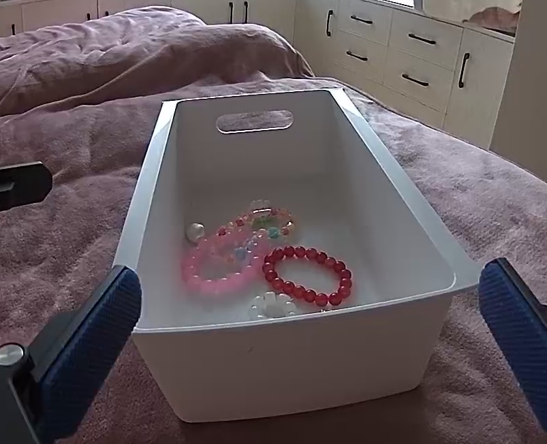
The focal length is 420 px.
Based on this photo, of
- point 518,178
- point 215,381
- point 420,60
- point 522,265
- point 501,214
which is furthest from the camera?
point 420,60

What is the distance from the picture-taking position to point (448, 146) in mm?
505

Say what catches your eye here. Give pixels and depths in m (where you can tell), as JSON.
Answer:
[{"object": "rumpled pink duvet", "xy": [121, 60], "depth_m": 0.631}, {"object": "multicoloured bracelet", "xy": [268, 220]}, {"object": "pink bracelet", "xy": [220, 271]}, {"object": "white handled box", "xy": [438, 230], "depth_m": 0.221}, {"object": "pearl", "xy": [194, 231], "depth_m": 0.377}, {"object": "red bead bracelet", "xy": [308, 276]}]

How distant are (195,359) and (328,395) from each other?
0.085m

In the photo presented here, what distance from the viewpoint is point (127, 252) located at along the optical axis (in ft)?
0.714

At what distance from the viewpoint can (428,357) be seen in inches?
8.67

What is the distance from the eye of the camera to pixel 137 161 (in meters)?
0.478

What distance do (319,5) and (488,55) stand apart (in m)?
1.004

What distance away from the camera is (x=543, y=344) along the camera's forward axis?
0.245 ft

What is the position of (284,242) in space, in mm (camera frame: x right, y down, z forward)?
(10, 19, 377)

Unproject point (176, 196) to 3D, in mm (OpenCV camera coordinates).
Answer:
(-86, -21, 365)

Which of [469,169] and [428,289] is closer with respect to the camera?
[428,289]

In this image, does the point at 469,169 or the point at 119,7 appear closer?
the point at 469,169

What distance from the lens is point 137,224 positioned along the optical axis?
240 mm

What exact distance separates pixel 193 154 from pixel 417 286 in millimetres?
279

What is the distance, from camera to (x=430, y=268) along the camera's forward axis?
0.726 ft

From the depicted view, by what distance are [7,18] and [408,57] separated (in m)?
1.723

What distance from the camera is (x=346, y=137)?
365mm
